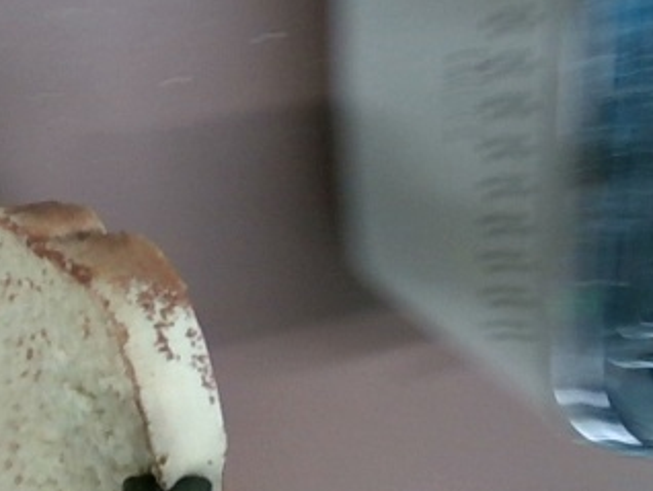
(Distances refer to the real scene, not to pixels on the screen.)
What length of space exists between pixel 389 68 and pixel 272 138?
3.31 inches

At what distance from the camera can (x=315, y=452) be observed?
0.452 m

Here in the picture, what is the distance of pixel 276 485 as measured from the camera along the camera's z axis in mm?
448

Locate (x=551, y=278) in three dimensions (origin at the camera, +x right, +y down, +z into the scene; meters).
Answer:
(0.067, 0.010, 0.253)

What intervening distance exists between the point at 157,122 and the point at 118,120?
18 millimetres

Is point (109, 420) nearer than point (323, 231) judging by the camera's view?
Yes

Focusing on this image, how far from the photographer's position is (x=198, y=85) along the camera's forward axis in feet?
1.186

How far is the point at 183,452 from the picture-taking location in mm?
149

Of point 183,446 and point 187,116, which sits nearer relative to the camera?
point 183,446

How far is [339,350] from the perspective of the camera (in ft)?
1.434

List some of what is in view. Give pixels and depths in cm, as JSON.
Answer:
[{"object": "bread", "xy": [48, 368], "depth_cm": 16.4}]

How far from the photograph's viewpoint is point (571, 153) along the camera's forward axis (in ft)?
0.781

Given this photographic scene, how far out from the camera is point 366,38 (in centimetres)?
33.3

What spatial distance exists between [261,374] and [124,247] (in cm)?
27.1

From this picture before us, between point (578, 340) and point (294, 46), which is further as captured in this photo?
point (294, 46)

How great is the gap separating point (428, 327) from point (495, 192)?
7.85 inches

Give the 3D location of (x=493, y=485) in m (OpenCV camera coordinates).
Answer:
(0.102, 0.150, 0.517)

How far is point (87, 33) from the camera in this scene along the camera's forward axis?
0.335m
